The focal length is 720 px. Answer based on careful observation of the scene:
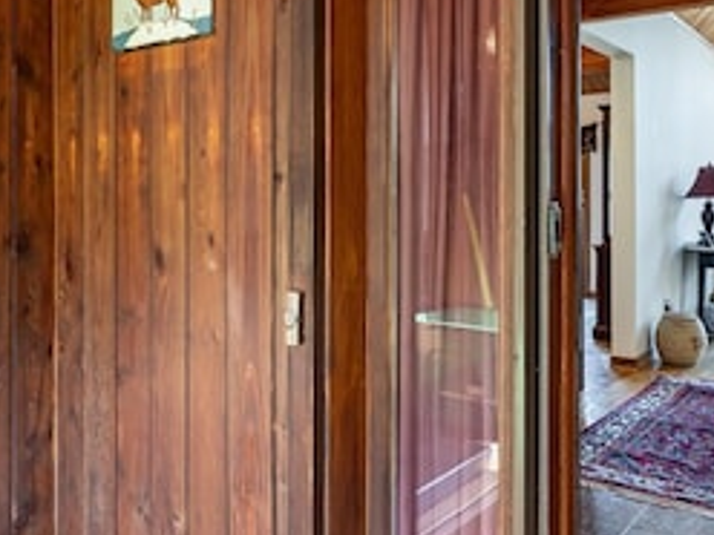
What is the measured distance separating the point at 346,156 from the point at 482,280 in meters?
0.35

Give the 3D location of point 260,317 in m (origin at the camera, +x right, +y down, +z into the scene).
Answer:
(-0.18, 0.09, 1.42)

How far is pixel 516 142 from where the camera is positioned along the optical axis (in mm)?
1061

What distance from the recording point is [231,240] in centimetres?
147

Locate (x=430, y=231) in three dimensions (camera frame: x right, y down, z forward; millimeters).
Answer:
(152, -79, 1430)

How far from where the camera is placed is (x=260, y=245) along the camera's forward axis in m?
1.41

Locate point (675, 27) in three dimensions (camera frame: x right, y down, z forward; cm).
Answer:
(301, -228, 646)

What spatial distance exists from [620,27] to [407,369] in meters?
4.83

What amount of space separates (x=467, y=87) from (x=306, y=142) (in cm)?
33

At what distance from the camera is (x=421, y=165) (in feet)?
4.67

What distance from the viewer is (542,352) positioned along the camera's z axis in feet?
3.62

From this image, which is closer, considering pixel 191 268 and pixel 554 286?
pixel 554 286

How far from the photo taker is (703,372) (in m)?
5.38

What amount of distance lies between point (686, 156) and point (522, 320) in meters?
6.65

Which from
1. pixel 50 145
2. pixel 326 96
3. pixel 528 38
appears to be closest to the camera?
pixel 528 38

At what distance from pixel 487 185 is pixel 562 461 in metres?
0.51

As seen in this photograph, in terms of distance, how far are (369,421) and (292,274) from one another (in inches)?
13.4

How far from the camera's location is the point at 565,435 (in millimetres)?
1162

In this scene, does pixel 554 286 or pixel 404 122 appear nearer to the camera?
pixel 554 286

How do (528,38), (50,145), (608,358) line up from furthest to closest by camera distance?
(608,358) > (50,145) > (528,38)

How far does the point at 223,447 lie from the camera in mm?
1522

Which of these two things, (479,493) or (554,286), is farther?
(479,493)

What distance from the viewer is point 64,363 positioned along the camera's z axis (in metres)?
1.82
